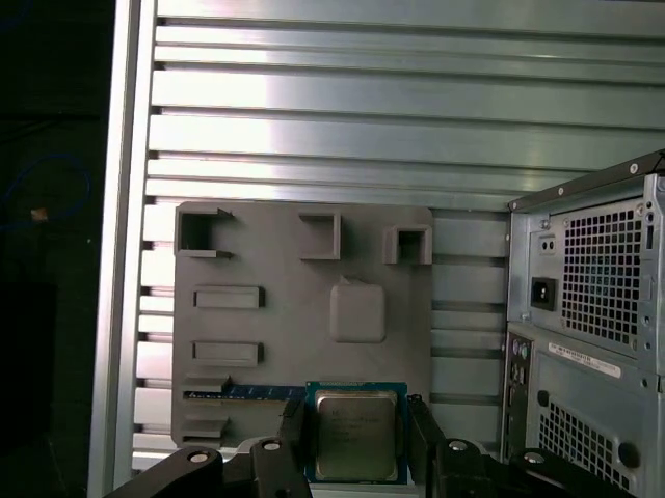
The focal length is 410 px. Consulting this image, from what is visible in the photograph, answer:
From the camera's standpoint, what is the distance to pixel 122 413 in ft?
1.161

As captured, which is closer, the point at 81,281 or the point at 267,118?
the point at 267,118

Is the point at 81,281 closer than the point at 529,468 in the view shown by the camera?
No

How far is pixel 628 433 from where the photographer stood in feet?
0.642

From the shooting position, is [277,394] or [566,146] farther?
[566,146]

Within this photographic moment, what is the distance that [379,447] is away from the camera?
143 mm

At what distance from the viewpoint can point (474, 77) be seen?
356 mm

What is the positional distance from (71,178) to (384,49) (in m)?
1.199

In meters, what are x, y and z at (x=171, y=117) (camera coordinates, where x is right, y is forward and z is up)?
(-0.141, 0.359, 0.120)

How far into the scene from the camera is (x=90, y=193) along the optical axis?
122.0 centimetres

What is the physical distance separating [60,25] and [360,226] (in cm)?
138.1

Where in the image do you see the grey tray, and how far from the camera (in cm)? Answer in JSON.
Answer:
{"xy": [280, 332], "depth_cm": 34.6}

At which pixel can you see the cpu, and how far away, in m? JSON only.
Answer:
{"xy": [357, 436], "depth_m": 0.143}

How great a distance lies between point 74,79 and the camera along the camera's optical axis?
121.8 centimetres

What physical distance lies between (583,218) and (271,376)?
26.2cm

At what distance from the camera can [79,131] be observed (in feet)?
4.009

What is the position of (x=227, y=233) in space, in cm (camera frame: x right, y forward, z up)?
(-9.0, 34.9, 1.7)

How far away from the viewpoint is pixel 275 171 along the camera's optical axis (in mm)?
357

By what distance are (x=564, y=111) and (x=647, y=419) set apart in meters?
0.269
